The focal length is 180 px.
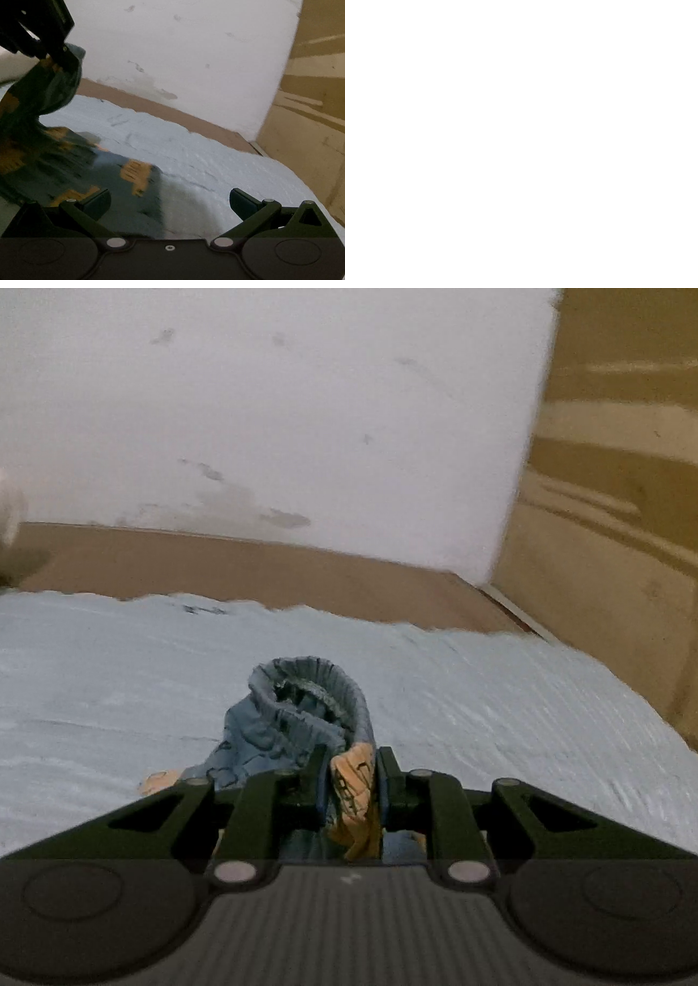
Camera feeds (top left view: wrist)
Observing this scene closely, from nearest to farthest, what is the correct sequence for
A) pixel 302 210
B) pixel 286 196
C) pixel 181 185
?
1. pixel 302 210
2. pixel 181 185
3. pixel 286 196

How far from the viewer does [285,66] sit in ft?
4.066

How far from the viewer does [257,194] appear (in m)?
0.366

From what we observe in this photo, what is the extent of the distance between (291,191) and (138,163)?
1.455ft

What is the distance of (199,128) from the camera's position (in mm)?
1059

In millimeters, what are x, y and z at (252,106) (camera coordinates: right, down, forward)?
(639, -275, 1364)

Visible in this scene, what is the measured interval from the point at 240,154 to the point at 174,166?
325mm

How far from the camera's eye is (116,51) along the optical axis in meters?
1.325

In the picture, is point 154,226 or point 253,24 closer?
point 154,226

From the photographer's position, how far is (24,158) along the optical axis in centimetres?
18.0

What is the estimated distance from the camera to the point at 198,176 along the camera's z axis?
358mm

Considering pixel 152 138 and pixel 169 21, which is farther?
pixel 169 21

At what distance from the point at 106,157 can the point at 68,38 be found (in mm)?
1653

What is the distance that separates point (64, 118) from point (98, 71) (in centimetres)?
118.1

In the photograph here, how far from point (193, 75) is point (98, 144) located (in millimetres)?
1164

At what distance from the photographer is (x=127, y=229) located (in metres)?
0.159

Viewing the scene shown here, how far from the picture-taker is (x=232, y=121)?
1.414m

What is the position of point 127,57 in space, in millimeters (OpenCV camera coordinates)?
(-362, -665, 1336)

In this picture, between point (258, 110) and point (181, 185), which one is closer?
point (181, 185)

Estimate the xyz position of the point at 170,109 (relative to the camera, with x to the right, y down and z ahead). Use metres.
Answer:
(-0.016, -0.214, 1.292)

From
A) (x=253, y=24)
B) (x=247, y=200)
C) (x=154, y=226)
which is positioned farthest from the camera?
(x=253, y=24)

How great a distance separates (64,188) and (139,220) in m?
0.092

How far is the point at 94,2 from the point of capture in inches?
46.74
